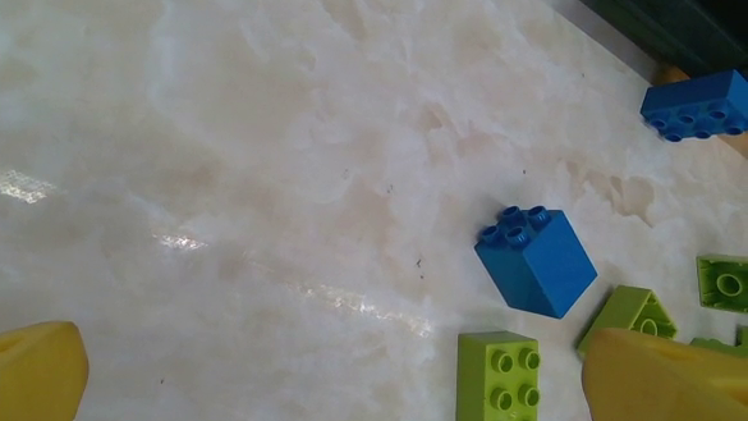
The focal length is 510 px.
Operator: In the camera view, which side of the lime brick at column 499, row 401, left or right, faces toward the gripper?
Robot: left
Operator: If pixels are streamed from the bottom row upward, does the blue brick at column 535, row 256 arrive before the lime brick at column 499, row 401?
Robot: no
